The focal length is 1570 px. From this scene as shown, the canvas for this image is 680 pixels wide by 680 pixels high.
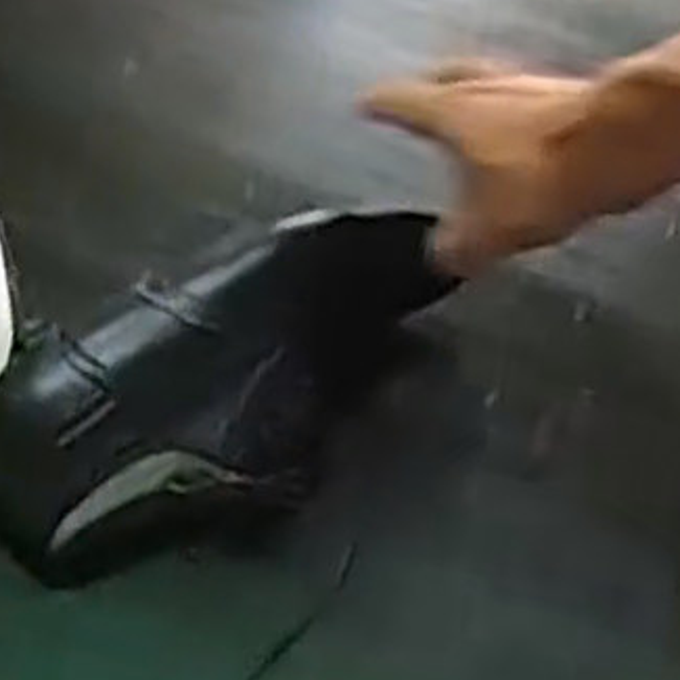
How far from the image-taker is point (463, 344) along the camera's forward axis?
2.648 feet

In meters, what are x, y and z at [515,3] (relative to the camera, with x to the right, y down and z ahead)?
(0.106, -0.205, 1.001)

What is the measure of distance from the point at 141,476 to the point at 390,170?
0.958 feet

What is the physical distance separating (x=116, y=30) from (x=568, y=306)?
0.332 m

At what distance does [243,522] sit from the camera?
0.732 metres

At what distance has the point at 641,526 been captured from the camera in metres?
0.732

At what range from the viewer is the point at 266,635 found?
68.9 centimetres

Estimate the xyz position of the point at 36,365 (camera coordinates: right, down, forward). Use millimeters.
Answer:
(-136, 11, 699)

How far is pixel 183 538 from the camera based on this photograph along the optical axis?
731mm

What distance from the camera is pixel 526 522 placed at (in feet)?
2.412

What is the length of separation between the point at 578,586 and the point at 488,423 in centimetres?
9.9

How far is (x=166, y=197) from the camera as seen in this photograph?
877mm

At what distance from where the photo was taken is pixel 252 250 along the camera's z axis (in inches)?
28.73

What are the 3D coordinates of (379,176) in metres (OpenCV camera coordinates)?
(0.022, -0.091, 0.907)

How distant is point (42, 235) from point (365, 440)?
0.699 feet

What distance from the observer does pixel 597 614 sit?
0.703 m

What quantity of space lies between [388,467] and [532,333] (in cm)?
12.1

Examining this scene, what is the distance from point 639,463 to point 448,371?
0.335ft
